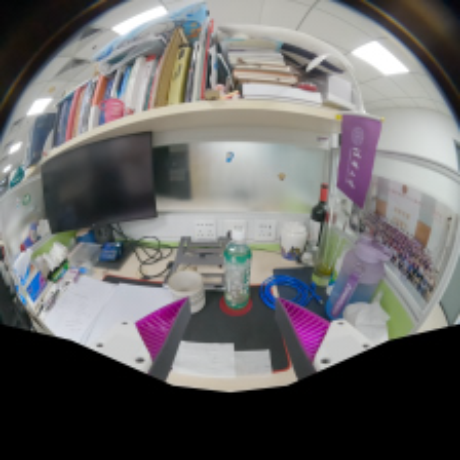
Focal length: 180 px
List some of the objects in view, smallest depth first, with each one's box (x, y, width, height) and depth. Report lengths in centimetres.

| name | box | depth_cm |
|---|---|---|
| purple pennant flag | [337, 115, 45, 92] | 25.0 |
| white paper sheet | [234, 349, 39, 27] | 28.7 |
| white paper sheet | [172, 341, 64, 37] | 29.1 |
| book | [242, 84, 80, 21] | 29.7 |
| green plastic bottle | [224, 230, 29, 80] | 35.8 |
| black desk mat | [105, 275, 185, 97] | 36.8 |
| white paper sheet | [82, 283, 93, 62] | 41.8 |
| red round coaster | [220, 296, 33, 20] | 43.5 |
| white mug | [168, 271, 37, 41] | 45.5 |
| blue cable coil | [259, 275, 63, 35] | 45.9 |
| black computer monitor | [41, 131, 117, 101] | 51.5 |
| black desk mat | [273, 267, 56, 53] | 55.3 |
| white jar | [281, 222, 27, 39] | 56.7 |
| dark wine bottle | [308, 183, 21, 61] | 57.8 |

